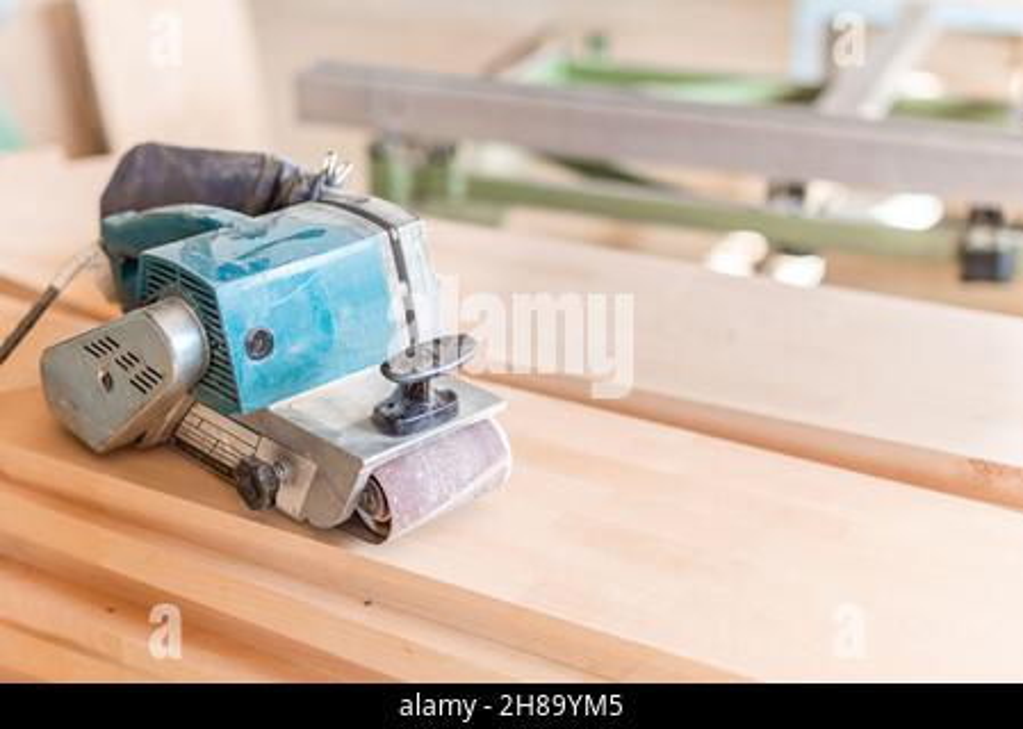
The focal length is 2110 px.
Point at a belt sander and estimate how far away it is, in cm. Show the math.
Position in the image: (279, 342)
Opposite edges: (105, 228), (497, 484)
Span in pixels = sqrt((497 - 105)**2 + (484 - 228)**2) = 468 px
True span ~ 30.0 cm
Depth = focal length * true span / span in pixels = 2110 * 30.0 / 468 = 135.3 cm
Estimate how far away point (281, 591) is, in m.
1.339
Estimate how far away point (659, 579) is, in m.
1.314
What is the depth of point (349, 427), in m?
1.347
